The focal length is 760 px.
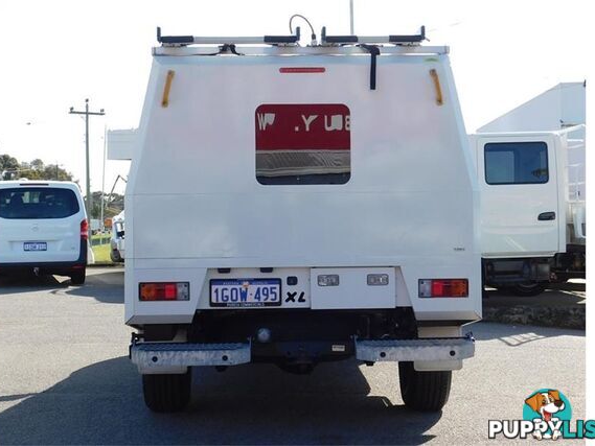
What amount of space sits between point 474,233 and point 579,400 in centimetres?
209

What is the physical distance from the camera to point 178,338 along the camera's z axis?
5.51 metres

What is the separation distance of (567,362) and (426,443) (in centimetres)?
332

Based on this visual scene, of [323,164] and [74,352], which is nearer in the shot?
[323,164]

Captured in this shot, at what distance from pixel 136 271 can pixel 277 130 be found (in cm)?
140

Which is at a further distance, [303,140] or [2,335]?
[2,335]

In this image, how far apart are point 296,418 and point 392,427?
0.76 meters

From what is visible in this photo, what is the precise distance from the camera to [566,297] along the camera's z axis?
1326 cm

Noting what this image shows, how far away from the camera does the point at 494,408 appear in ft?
20.3

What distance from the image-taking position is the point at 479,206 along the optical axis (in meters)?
5.36

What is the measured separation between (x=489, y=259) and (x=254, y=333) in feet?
22.8

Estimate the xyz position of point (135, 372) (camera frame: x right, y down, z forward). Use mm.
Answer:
(-1629, 1502, 7575)

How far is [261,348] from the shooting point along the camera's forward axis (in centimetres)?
546

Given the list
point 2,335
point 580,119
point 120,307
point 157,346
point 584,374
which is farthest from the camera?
point 580,119

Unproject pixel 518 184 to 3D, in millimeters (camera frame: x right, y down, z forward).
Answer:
(3350, -588, 11517)

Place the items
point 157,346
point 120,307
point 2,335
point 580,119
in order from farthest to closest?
point 580,119
point 120,307
point 2,335
point 157,346

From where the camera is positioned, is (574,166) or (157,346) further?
(574,166)

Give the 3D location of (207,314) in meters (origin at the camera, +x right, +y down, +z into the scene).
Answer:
(-0.68, 0.69, 5.67)

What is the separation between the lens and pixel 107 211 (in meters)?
69.9

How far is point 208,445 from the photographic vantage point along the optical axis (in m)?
5.25

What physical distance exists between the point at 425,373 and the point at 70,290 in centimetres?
1049

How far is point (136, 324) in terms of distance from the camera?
540cm

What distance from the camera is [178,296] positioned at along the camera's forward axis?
5268 mm
